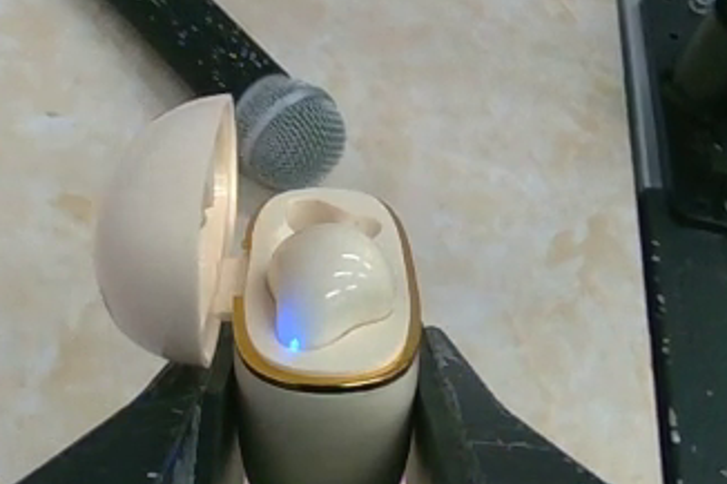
Comparing how far the cream charging case and the black microphone are from the camera, the nearer is the cream charging case.
From the lens, the white earbud is about 11 cm away.
